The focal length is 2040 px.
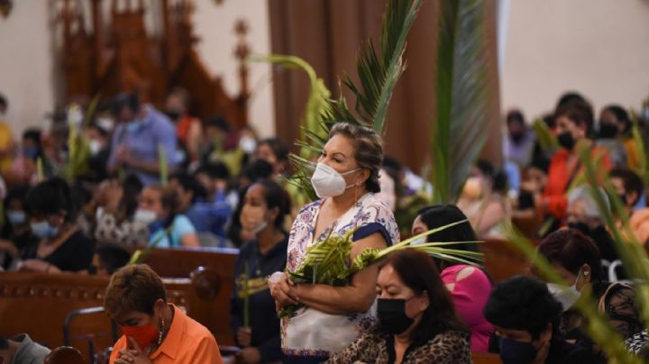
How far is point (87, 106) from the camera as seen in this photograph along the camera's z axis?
88.8 feet

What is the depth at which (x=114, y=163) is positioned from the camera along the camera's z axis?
18863 mm

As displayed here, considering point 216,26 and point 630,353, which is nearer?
point 630,353

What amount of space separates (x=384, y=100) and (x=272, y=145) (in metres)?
5.28

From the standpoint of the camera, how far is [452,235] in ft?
27.0

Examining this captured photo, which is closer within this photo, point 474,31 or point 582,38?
point 474,31

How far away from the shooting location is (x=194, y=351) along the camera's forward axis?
7.52m

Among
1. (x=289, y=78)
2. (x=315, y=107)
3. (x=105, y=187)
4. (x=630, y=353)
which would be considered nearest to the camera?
(x=630, y=353)

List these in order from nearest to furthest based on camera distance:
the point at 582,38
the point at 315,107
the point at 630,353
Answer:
the point at 630,353
the point at 315,107
the point at 582,38

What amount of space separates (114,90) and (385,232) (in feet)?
71.9

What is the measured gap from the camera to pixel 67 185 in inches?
490

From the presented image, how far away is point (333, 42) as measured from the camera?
1722 centimetres

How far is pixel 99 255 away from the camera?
38.8 ft

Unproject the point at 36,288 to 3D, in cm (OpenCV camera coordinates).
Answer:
(-154, 57, 1090)

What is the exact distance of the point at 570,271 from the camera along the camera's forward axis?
312 inches

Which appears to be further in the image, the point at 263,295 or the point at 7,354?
the point at 263,295

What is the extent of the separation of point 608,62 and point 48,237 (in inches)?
528

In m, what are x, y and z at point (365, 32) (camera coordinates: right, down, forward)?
(0.34, -1.24, 17.02)

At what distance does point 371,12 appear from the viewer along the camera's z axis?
55.8ft

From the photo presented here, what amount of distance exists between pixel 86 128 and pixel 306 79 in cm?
551

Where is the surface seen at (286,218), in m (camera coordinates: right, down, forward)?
(-0.21, 0.20, 11.04)

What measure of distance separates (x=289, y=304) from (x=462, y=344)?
115 cm

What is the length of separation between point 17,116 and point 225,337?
1709 centimetres
